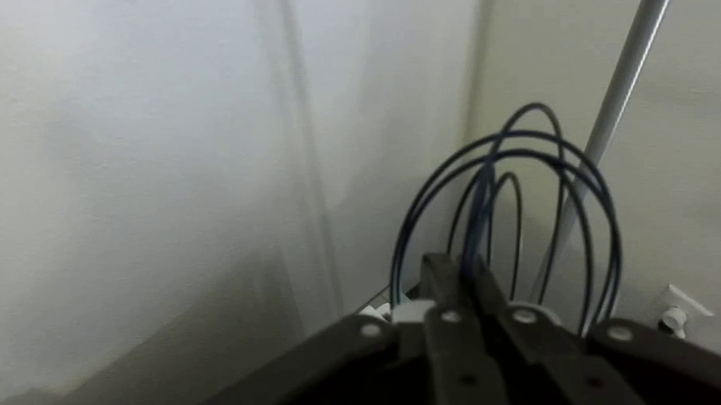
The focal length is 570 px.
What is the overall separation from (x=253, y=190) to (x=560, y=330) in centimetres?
64.6

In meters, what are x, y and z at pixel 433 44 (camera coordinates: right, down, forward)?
(0.105, -0.226, 0.834)

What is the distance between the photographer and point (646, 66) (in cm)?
69.9

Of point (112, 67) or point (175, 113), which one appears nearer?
point (112, 67)

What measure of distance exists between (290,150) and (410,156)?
284 mm

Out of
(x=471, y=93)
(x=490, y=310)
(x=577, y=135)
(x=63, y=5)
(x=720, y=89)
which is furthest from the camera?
(x=471, y=93)

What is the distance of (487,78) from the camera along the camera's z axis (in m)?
0.936

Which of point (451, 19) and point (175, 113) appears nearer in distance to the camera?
point (175, 113)

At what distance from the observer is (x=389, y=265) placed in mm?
1165

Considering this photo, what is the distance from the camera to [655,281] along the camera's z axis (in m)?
0.866

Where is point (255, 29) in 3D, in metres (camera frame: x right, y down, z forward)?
(-0.108, -0.178, 0.599)

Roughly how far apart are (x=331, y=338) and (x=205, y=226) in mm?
632

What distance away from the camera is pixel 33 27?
45.2cm

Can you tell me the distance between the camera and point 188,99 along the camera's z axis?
59.1 centimetres

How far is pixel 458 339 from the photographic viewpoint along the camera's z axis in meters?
0.117

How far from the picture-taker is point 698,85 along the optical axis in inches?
26.07

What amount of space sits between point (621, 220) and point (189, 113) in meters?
0.629

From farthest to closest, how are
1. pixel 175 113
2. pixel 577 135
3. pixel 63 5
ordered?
pixel 577 135, pixel 175 113, pixel 63 5

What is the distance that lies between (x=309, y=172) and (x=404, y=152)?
21.1cm

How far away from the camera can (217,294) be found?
0.818 meters

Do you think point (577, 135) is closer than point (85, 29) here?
No

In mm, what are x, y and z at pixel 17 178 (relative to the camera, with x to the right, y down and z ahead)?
(-307, -21, 514)

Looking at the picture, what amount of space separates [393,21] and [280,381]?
69.4cm
